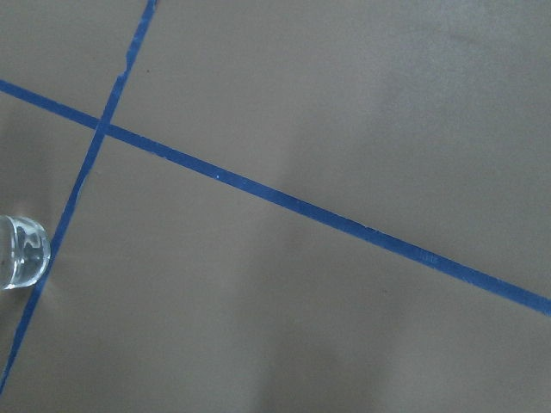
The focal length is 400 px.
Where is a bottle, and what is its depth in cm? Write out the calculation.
Location: (23, 238)
Edge pixels: (25, 218), (25, 286)
Size in the image = 286 - 218 = 68 px
True size ≈ 5.6 cm
Depth = focal length · true size / size in the image = 400 · 5.6 / 68 = 32.9 cm
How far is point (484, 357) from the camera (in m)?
0.265
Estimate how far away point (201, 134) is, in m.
0.318
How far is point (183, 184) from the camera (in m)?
0.318
